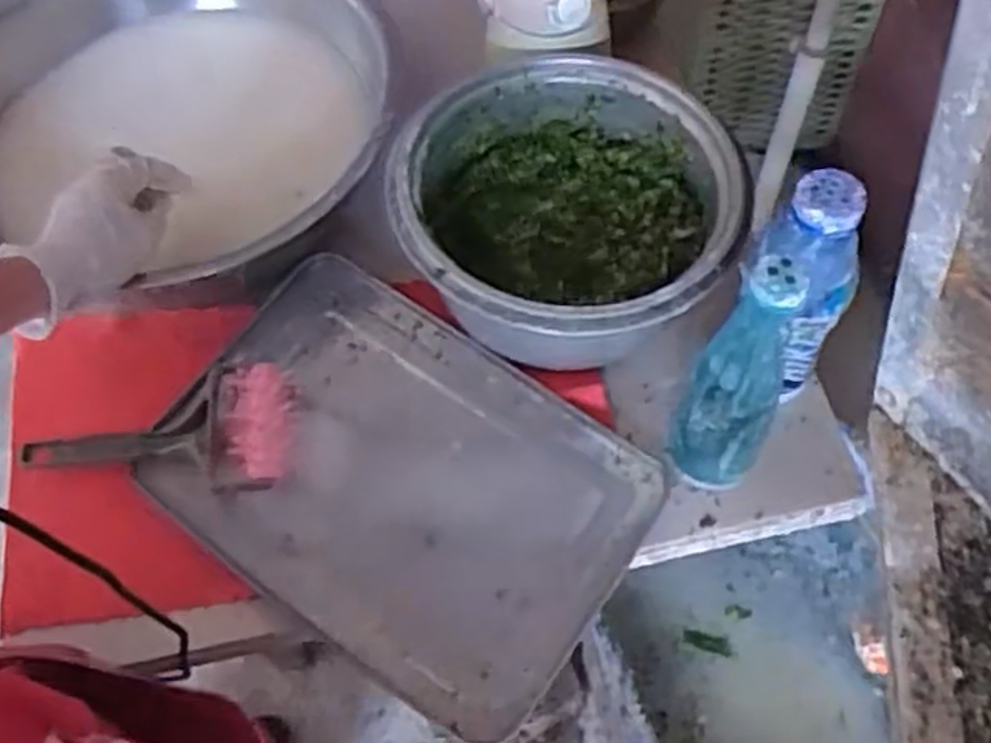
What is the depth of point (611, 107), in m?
0.671
